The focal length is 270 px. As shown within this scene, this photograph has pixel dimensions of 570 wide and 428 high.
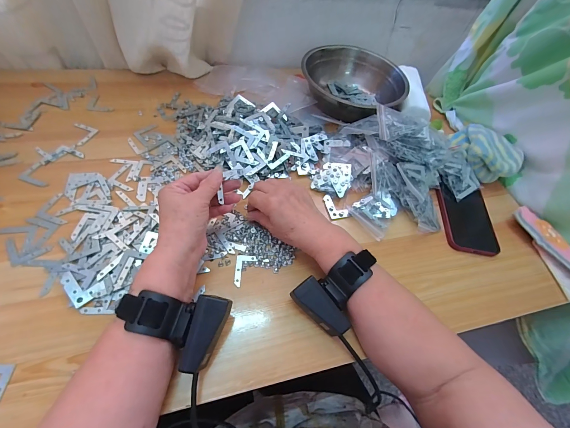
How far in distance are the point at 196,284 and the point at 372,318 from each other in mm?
208

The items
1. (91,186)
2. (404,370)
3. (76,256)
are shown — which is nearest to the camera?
(404,370)

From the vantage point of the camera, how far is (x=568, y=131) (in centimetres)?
42.1

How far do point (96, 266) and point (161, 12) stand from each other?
1.330 feet

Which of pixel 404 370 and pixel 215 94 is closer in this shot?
pixel 404 370

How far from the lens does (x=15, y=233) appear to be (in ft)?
1.118

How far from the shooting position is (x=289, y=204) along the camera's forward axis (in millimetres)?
328

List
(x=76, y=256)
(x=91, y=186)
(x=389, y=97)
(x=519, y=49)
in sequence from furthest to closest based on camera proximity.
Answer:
(x=389, y=97)
(x=519, y=49)
(x=91, y=186)
(x=76, y=256)

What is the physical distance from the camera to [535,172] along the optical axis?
1.541 ft

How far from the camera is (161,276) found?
25.1 cm

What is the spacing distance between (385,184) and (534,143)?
11.52 inches

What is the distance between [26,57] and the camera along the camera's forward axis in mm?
520

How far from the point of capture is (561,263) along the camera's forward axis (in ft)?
1.295

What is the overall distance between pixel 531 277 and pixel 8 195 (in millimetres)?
791

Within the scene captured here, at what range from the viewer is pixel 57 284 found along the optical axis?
309mm

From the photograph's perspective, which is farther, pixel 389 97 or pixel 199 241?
pixel 389 97

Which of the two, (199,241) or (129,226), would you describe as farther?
(129,226)

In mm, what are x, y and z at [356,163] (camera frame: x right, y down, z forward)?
(123, -85, 453)

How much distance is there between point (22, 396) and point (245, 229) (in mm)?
275

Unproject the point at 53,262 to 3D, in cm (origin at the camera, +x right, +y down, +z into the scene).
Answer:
(-28.1, 5.9, 32.2)

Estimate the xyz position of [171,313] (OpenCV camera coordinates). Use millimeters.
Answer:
(-107, 93, 249)

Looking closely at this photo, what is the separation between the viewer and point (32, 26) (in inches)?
19.33

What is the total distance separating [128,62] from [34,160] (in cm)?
24.8
